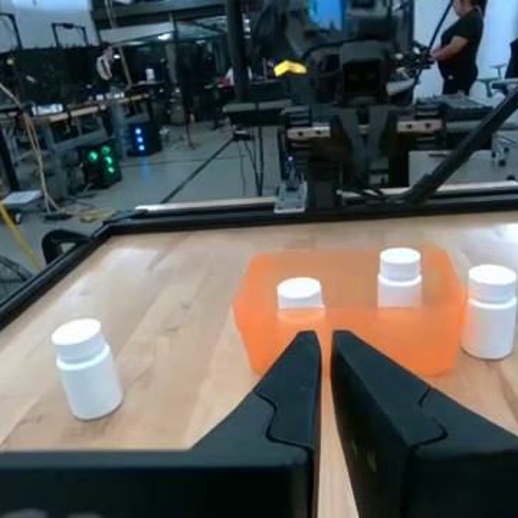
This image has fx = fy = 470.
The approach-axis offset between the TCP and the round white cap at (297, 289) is 24.8cm.
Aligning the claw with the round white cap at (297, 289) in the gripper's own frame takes 0.5cm to the right and 9.2cm down.
